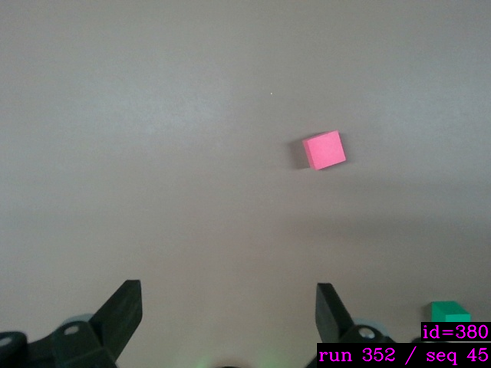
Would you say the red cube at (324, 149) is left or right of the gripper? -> Right.
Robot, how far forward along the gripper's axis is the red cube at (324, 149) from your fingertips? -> About 40.1 cm.
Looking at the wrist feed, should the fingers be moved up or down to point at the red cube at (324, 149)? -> Up.
